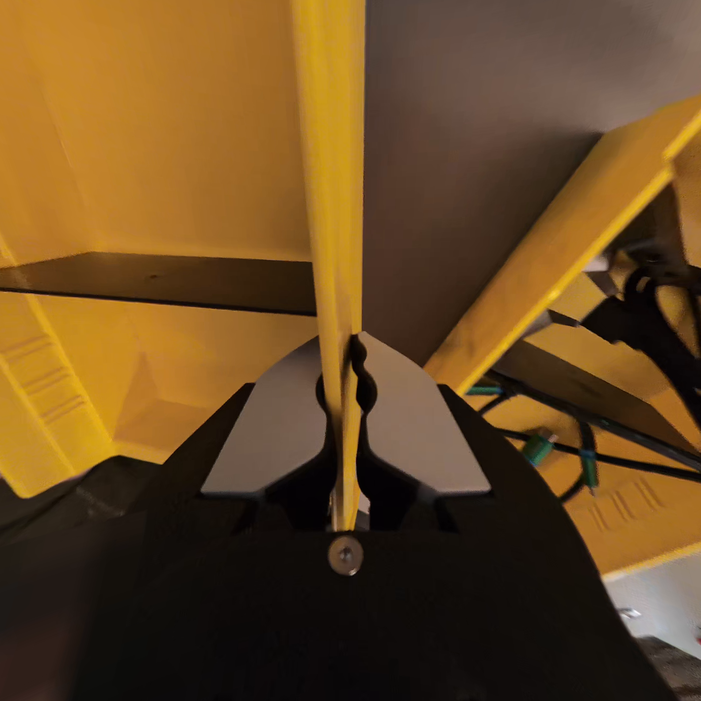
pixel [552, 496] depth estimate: 63 millimeters.
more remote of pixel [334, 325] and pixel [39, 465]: Pixel [39, 465].
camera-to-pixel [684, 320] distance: 222 millimeters.
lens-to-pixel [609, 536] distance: 249 millimeters.
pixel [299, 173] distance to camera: 143 millimeters.
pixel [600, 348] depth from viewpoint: 244 millimeters.
